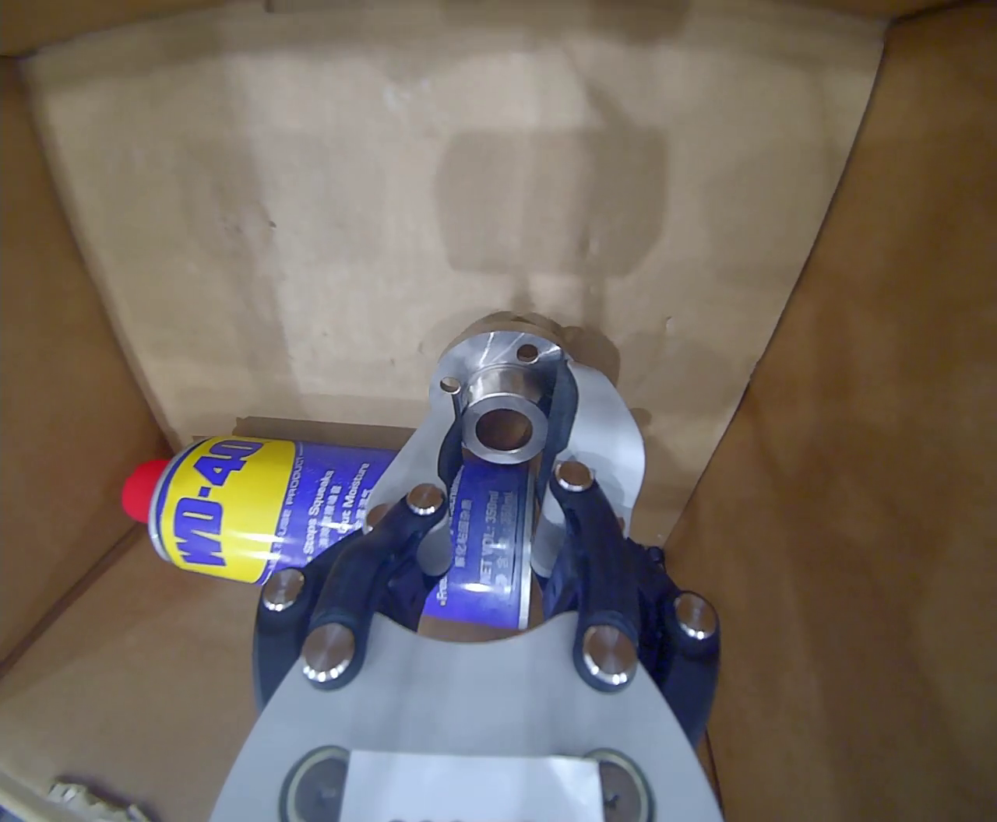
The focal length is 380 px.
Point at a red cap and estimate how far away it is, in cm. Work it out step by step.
Pixel: (140, 486)
Opposite edges: (131, 516), (150, 461)
Size in the image = √((150 − 131)² + (516 − 461)²) = 58 px
True size ≈ 2.7 cm
Distance = focal length × true size / size in the image = 380 × 2.7 / 58 = 17.7 cm
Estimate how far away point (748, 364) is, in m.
0.13
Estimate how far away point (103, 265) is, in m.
0.15
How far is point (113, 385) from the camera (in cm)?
17.8
